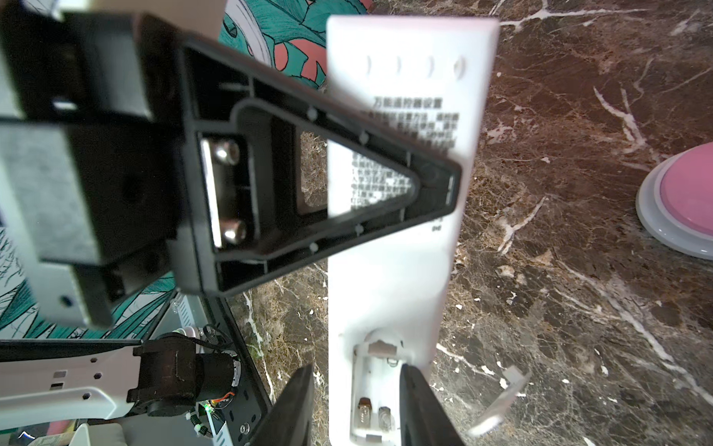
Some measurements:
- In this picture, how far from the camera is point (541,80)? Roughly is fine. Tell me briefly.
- 316 mm from the camera.
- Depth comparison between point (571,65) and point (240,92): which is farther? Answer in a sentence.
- The more distant is point (571,65).
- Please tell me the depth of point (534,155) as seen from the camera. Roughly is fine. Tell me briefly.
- 292 mm, roughly.
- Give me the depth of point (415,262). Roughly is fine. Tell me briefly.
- Somewhere near 93 mm.
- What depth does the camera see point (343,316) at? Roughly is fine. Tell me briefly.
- Around 103 mm.
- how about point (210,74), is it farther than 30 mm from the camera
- yep
